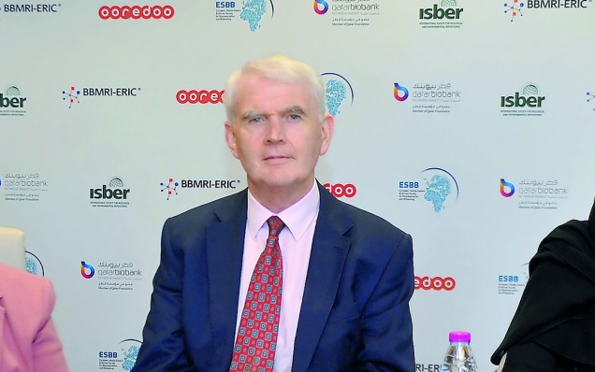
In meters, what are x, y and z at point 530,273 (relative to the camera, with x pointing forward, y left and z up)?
(2.60, -0.60, -0.23)

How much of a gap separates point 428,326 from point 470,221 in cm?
51

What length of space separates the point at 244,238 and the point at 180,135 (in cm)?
202

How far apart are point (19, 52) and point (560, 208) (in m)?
2.61

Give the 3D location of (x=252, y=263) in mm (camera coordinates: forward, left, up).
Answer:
(2707, 121, -207)

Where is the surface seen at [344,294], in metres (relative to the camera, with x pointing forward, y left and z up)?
(2.61, -0.12, -0.28)

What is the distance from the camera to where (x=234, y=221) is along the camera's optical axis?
2.73 metres

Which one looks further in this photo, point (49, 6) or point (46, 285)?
point (49, 6)

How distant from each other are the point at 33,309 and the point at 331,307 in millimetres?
754

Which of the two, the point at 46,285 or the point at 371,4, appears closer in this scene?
the point at 46,285

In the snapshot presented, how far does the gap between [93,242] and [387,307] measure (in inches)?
96.1

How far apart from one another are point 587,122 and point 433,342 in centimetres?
119

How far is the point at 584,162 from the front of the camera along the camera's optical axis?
4.42m

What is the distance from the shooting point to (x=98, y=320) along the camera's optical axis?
15.6 ft

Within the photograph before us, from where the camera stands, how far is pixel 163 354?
2.61m

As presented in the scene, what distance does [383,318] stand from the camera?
8.57 feet

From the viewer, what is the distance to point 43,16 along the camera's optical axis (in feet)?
15.6

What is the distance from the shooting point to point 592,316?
244 centimetres

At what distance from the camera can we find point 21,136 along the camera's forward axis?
479 cm

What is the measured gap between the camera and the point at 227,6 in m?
4.62

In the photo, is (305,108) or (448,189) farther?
(448,189)
